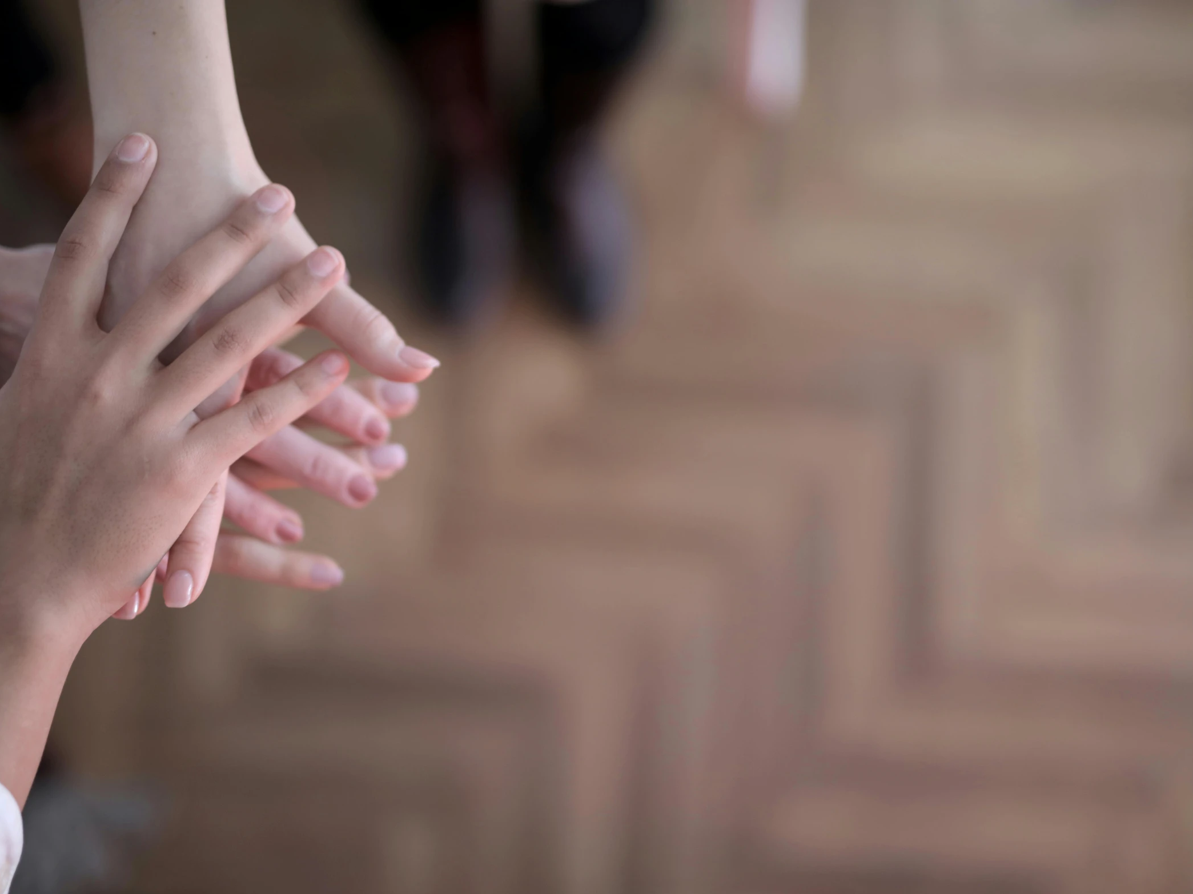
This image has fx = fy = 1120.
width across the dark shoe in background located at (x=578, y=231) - 10.2 cm.
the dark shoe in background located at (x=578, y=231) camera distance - 109.5 cm.
